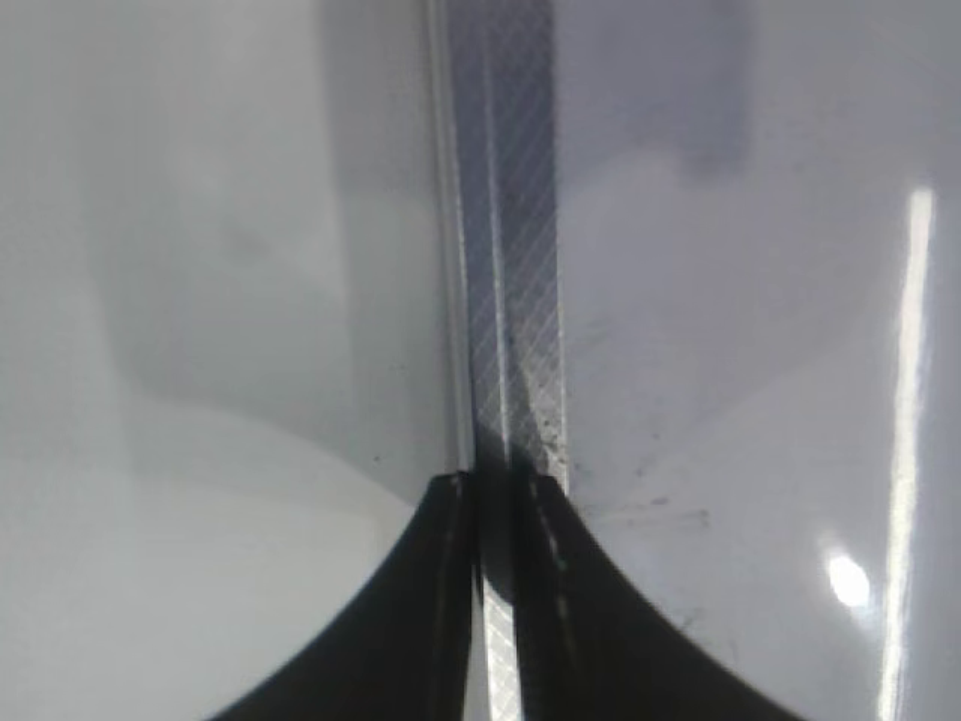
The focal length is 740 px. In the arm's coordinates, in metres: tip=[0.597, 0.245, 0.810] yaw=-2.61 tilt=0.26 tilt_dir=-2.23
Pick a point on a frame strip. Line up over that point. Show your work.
Frame strip: at (509, 299)
Going straight down, the gripper lands at: (473, 487)
Offset right in the picture ≈ 0.006 m
Offset up in the picture ≈ 0.035 m
Picture right, in the arm's axes = (cos(yaw), sin(yaw)) = (cos(-2.61), sin(-2.61)) = (-0.862, -0.507)
Picture up, in the arm's axes = (-sin(yaw), cos(yaw)) = (0.507, -0.862)
Move = offset right × picture right + offset up × picture up = 0.006 × (-0.862, -0.507) + 0.035 × (0.507, -0.862) = (0.013, -0.033) m
Goal = tip + move = (0.597, 0.245) + (0.013, -0.033) = (0.610, 0.212) m
Distance to move = √(0.013² + (-0.033)²) = 0.035 m
Lined up already (within 0.02 m)? 0.035 ≥ 0.02, so no
